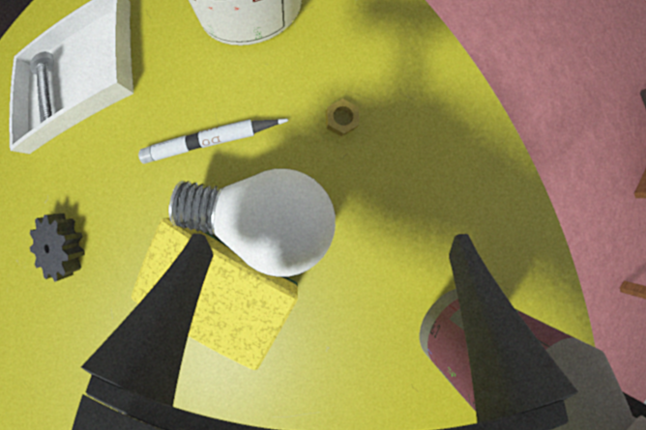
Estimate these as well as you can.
**Question:** With 6 in more along my pointing direction, would I still be short of the pen at pixel 205,139?
**Answer:** No

**Question:** I'm aiming for the sponge at pixel 226,299: left or right from here? Use a full sentence.
**Answer:** In the photo, the sponge at pixel 226,299 is found to the left of the gripper.

**Question:** In this image, how far are the gripper's fingertips from the nut at pixel 347,109? A rough figure will do. Use a full sentence.
**Answer:** Right now, the nut at pixel 347,109 is 4 in from the gripper tips.

